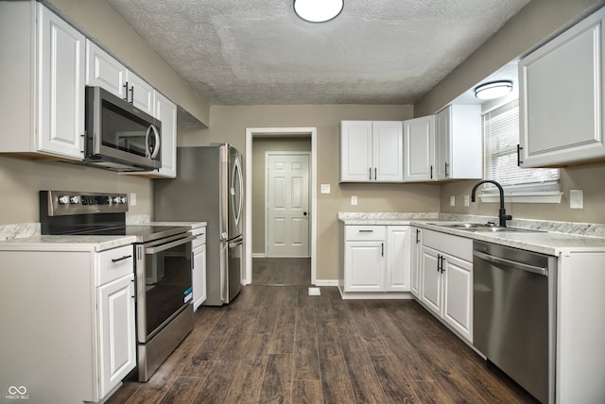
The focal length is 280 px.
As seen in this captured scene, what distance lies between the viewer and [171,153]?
2725mm

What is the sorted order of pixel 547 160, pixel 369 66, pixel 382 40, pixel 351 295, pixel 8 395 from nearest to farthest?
pixel 8 395, pixel 547 160, pixel 382 40, pixel 369 66, pixel 351 295

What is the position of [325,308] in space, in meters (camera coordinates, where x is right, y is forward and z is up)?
(0.24, 2.88, -1.10)

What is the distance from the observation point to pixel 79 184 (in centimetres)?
196

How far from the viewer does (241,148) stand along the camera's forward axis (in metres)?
3.76

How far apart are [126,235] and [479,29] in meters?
2.85

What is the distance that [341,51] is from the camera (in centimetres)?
241

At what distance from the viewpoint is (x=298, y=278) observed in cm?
399

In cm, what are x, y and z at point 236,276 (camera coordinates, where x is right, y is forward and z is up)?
(-75, 320, -85)

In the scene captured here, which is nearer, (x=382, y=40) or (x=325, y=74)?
(x=382, y=40)

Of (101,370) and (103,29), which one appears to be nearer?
(101,370)

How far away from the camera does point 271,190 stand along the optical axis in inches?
222

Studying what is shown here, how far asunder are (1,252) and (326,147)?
10.3 feet

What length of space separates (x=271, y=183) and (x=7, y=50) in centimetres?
435

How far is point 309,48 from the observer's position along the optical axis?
2373 millimetres

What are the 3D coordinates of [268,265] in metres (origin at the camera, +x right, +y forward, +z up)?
(-0.58, 4.83, -1.11)

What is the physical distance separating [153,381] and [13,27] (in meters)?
2.06

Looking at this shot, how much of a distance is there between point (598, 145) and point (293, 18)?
1.94 metres

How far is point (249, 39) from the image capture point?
224 cm

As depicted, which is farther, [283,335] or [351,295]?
[351,295]

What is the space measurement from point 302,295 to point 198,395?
179 cm

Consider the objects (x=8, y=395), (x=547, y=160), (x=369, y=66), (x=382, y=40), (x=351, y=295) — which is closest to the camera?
(x=8, y=395)

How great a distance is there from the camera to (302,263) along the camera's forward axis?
501 centimetres
